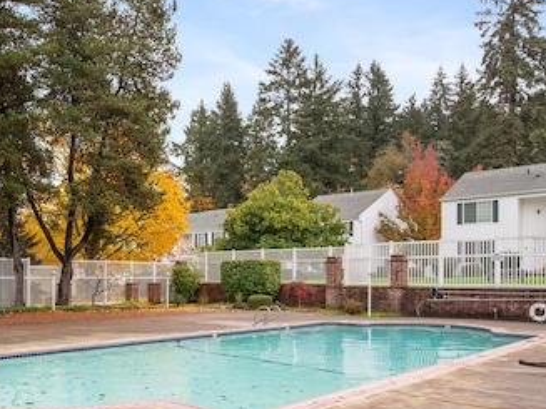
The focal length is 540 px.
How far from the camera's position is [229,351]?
11166mm

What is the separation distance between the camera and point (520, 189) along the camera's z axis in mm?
31503

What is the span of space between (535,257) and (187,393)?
1265 cm

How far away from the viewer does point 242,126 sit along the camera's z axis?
192ft

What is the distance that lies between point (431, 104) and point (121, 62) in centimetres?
4765

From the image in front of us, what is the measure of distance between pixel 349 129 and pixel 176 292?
38.0 metres

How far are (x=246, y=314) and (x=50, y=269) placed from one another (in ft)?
25.5

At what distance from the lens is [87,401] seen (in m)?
6.78

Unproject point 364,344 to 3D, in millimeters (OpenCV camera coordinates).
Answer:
(2096, 3321, 13043)

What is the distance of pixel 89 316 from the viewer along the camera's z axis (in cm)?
1687

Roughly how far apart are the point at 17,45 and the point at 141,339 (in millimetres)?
12439

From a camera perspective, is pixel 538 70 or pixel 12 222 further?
pixel 538 70

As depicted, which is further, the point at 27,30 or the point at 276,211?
the point at 276,211

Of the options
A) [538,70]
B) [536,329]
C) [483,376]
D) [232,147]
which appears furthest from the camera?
[232,147]

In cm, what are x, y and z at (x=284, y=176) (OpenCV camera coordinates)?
(51, -156, 3149)

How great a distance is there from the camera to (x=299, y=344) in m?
12.7

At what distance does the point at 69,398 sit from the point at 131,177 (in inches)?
511

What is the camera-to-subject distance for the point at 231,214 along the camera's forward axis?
2901 cm

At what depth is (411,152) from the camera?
170 ft

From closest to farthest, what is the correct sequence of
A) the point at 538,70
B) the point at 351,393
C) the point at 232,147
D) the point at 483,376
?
1. the point at 351,393
2. the point at 483,376
3. the point at 538,70
4. the point at 232,147

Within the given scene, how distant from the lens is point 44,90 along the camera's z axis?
1859cm

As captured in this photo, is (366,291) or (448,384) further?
(366,291)

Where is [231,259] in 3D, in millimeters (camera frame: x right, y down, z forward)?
(-1818, 2346, 22806)
